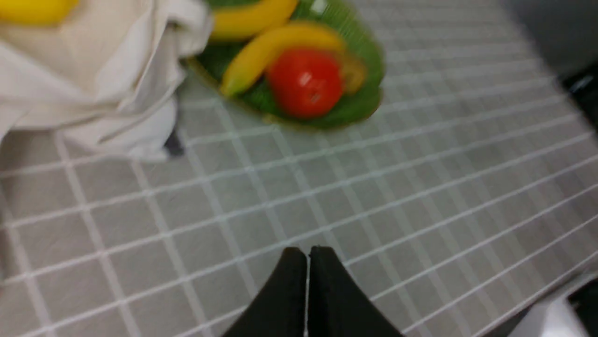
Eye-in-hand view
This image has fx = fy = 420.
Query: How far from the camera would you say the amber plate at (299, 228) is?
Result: not visible
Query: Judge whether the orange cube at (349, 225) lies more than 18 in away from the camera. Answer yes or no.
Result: not visible
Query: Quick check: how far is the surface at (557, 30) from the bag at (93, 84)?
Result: 24.6 in
